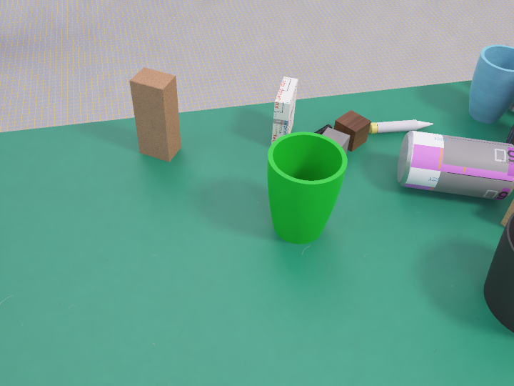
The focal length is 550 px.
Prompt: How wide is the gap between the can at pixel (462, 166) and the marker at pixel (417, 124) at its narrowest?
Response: 57 mm

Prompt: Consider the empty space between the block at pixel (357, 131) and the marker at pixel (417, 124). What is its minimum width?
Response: 12 mm

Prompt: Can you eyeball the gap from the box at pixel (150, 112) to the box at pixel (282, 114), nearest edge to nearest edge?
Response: 114 mm

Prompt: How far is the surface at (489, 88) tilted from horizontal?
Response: 85 degrees

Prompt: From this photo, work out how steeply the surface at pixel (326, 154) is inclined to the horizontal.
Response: 87 degrees

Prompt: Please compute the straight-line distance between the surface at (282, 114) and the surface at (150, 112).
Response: 155 mm

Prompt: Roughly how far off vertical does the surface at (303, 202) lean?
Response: 4 degrees

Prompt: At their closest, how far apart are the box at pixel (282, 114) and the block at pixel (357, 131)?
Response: 55 mm

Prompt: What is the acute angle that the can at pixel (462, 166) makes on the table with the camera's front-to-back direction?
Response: 83 degrees

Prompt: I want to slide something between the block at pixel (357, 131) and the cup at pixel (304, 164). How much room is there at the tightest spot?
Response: 115 mm

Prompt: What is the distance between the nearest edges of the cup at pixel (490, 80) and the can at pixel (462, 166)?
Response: 97 mm

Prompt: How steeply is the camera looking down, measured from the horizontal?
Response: 45 degrees

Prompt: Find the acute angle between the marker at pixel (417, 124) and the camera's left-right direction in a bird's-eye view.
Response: 9 degrees

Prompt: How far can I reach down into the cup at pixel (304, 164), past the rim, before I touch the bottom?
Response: 94 mm

